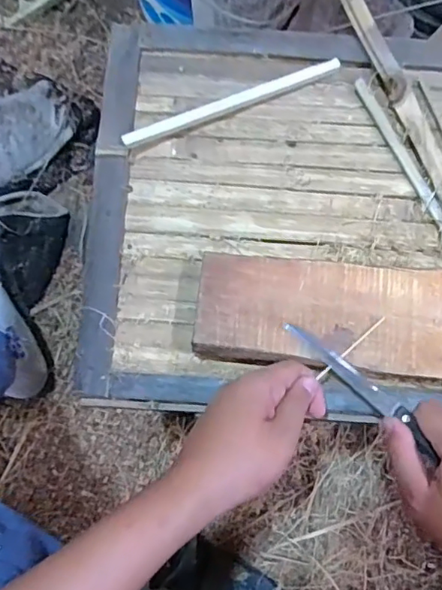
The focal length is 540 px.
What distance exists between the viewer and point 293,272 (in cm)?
43.8

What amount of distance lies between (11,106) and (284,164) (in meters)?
0.57

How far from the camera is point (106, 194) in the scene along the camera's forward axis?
498mm

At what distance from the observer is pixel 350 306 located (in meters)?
0.42

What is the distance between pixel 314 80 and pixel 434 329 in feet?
0.82

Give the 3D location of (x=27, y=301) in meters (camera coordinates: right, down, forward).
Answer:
(-0.276, 0.014, 0.842)

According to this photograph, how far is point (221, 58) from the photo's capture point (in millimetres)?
520

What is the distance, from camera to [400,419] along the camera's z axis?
0.39 m

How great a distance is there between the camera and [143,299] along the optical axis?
48.1 centimetres

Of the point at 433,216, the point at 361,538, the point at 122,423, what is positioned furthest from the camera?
the point at 122,423

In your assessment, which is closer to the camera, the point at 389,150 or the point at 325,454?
the point at 389,150

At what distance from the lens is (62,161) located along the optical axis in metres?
0.88

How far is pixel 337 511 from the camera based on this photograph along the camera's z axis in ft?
2.29

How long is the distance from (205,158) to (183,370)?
18.8 cm

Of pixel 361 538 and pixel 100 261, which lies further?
pixel 361 538

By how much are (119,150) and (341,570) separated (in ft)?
1.90

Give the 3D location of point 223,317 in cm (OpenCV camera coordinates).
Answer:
(0.4, 1.9, 43.7)

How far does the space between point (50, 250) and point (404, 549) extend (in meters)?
0.68

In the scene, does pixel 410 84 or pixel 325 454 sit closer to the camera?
pixel 410 84

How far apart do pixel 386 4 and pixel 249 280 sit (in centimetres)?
64.6

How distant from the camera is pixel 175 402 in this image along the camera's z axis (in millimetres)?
455

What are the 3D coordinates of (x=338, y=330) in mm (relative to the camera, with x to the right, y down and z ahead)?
(95, 29, 422)

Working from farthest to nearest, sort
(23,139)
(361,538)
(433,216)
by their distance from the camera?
(23,139)
(361,538)
(433,216)
